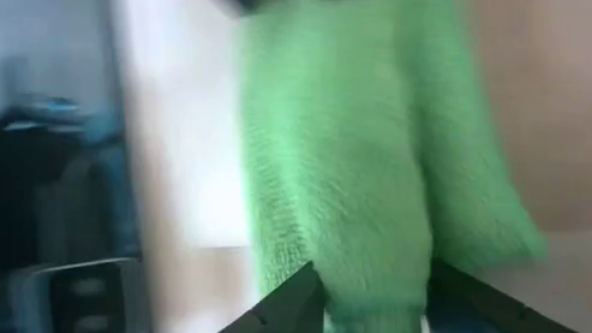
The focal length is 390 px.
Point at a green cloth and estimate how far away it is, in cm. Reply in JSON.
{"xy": [382, 192], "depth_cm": 9.3}
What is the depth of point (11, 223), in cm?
20.2
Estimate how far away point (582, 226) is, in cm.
8.1
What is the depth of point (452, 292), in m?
0.09
